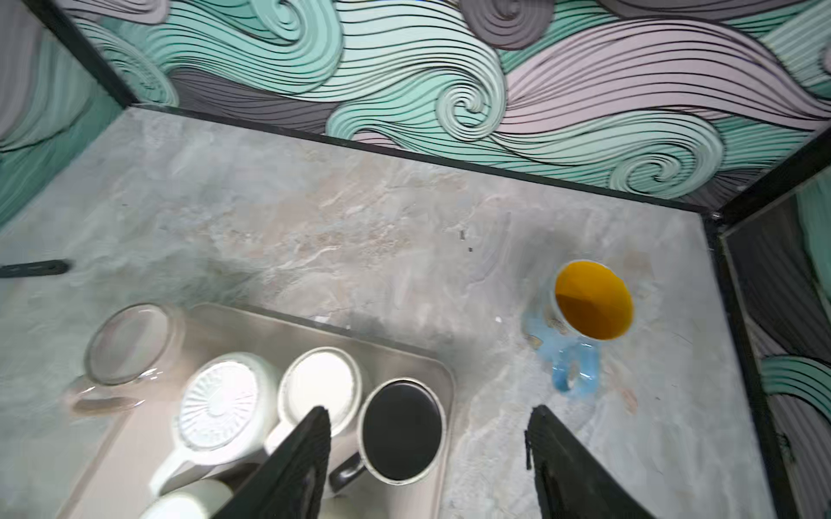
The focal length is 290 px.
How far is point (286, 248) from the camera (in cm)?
45.9
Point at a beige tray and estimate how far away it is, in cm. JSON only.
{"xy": [111, 492], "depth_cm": 31.4}
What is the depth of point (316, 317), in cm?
40.8
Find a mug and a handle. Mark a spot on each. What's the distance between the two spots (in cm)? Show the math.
Mug: at (402, 422), depth ≈ 26.1 cm
Handle: at (350, 469), depth ≈ 25.6 cm
Gap across the image ≈ 5.8 cm
Depth gap = 26.1 - 25.6 = 0.5 cm
Distance = √(gap across the image² + depth gap²) = √(5.8² + 0.5²) = 5.8 cm
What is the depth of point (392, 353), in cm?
38.0
